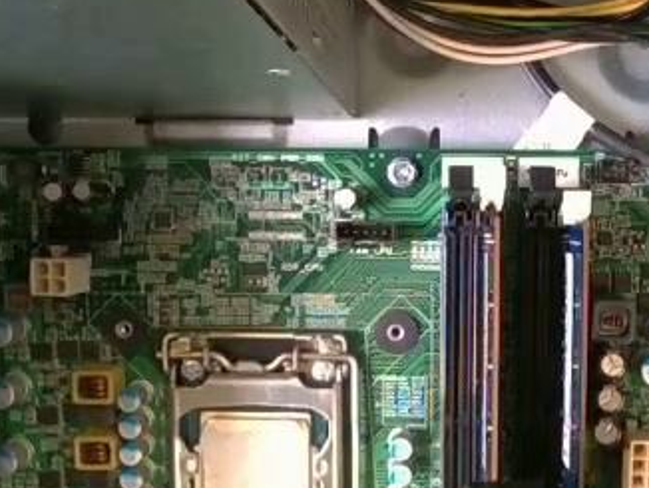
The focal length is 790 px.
Q: Camera distance of the spot at pixel (634, 291), in inches? Use a full sentence.
A: The camera sees the spot at pixel (634, 291) at a depth of 8.1 inches.
Q: Camera distance of the spot at pixel (492, 6), in inches? Use a full sentence.
A: The camera sees the spot at pixel (492, 6) at a depth of 8.1 inches.
Q: Camera distance of the spot at pixel (178, 393), in inches? Use a full sentence.
A: The camera sees the spot at pixel (178, 393) at a depth of 8.7 inches.
Q: Camera distance of the spot at pixel (54, 349), in inches? Use a full sentence.
A: The camera sees the spot at pixel (54, 349) at a depth of 9.0 inches.
